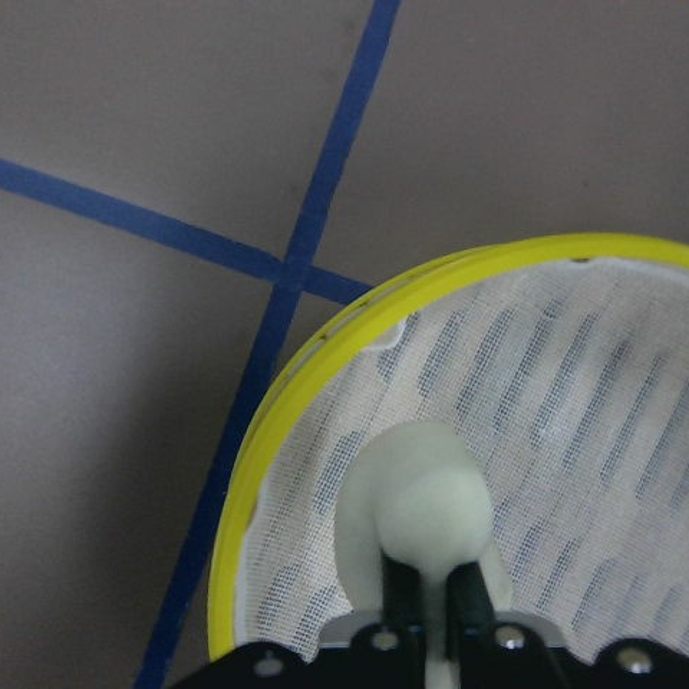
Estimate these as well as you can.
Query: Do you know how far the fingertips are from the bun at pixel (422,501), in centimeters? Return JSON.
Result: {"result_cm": 2.6}
